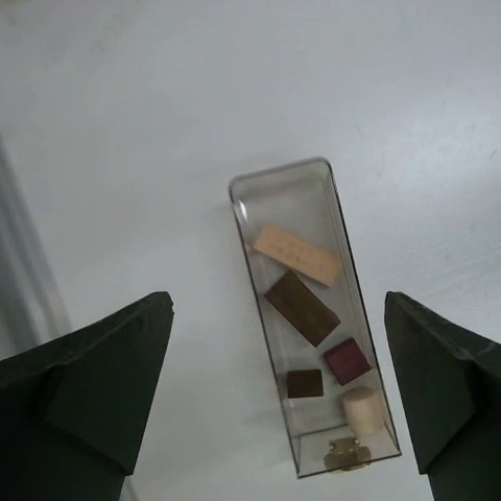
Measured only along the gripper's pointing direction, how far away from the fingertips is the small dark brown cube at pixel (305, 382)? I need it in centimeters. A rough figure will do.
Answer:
Looks like 6 cm.
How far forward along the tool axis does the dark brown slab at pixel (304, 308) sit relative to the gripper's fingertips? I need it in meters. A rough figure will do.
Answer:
I'd say 0.10 m.
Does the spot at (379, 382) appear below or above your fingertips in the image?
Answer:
The spot at (379, 382) appears below the fingertips in the image.
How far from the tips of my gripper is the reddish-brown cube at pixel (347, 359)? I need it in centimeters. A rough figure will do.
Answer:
Roughly 22 cm.
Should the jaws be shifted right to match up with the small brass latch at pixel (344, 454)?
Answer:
yes
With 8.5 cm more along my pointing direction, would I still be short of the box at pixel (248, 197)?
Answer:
yes
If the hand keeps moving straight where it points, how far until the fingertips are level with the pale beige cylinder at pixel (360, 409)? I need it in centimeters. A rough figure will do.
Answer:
Still 3 cm.
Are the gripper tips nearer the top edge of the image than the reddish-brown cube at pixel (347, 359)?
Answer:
Yes.
